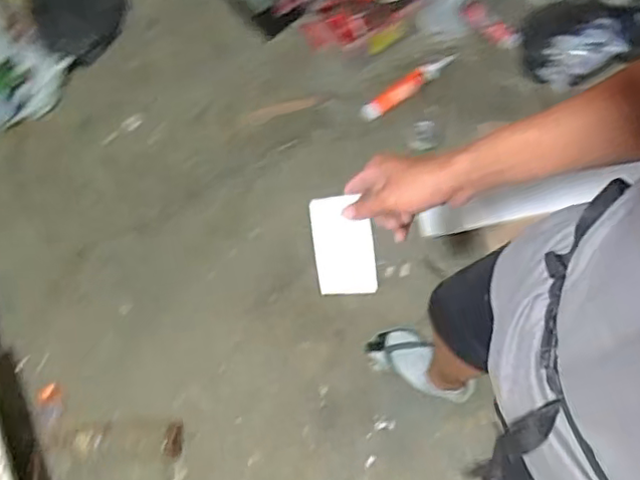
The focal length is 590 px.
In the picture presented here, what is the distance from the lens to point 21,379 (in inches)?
67.21

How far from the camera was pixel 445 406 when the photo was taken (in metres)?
1.47

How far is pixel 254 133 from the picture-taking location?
177.1 cm

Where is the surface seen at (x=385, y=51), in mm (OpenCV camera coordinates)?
(196, -566, 1773)

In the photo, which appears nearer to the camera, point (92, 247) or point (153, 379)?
point (153, 379)

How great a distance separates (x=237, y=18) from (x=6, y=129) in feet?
2.89

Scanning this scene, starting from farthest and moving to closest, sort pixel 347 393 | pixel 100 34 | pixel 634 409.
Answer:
pixel 100 34, pixel 347 393, pixel 634 409

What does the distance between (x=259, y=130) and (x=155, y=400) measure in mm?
821

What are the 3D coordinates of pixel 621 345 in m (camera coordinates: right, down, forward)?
(0.180, 0.063, 0.349)

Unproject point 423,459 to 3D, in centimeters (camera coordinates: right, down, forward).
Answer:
(25.5, 54.0, 145.2)

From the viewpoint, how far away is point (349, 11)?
1.73m

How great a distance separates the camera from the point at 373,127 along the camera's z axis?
1.73 meters

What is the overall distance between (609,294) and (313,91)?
1483mm

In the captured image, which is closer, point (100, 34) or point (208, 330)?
point (208, 330)

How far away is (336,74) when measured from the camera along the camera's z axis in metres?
1.75

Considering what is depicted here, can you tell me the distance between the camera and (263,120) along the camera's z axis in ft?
5.83

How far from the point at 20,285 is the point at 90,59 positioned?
777 millimetres

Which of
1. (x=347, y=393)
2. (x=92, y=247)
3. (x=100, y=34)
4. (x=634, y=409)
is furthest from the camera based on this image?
(x=100, y=34)

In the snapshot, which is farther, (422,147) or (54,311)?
(54,311)

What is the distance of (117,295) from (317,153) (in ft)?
2.37

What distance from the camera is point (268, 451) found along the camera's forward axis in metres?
1.52

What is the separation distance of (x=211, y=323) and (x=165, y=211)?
13.99 inches

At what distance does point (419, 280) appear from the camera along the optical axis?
5.244ft
